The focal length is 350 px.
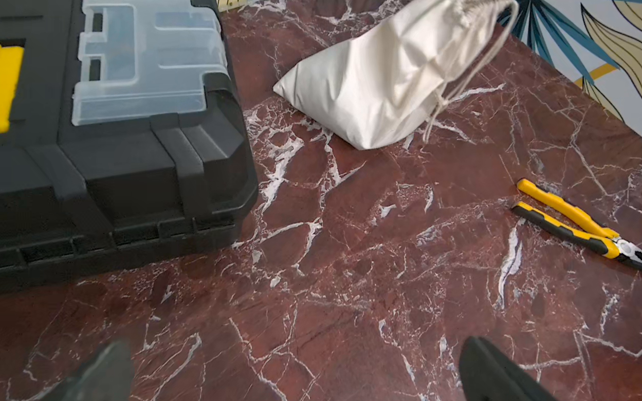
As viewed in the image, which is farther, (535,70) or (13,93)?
(535,70)

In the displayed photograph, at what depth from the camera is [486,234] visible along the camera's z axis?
1.469 feet

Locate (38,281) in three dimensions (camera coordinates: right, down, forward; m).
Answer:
(-0.248, 0.066, 0.293)

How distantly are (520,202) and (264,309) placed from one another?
356 mm

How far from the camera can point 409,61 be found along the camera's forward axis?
378 millimetres

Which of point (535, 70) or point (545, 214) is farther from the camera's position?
point (535, 70)

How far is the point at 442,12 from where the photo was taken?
0.362 metres

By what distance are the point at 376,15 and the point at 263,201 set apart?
41.0 centimetres

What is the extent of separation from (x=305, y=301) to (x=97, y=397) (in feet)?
0.954

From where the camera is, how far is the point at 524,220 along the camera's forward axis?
46.9cm

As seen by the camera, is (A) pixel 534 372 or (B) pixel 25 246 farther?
(A) pixel 534 372

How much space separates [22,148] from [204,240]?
16.3 cm

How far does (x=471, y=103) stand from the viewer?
0.549 meters

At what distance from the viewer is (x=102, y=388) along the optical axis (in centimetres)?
8.4

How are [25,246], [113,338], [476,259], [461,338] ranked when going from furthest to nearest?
1. [476,259]
2. [461,338]
3. [113,338]
4. [25,246]

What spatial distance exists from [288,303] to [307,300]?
0.063 ft

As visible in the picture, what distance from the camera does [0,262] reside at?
0.226m

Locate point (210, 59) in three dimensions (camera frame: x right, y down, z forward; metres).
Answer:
(-0.082, -0.098, 0.239)

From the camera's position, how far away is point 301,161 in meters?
0.437

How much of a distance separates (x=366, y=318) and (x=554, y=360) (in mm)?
201

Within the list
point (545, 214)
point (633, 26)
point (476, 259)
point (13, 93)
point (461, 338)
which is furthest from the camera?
point (633, 26)

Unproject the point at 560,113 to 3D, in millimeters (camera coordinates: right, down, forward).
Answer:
(386, -136, 581)

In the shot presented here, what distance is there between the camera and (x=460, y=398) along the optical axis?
36.1 centimetres
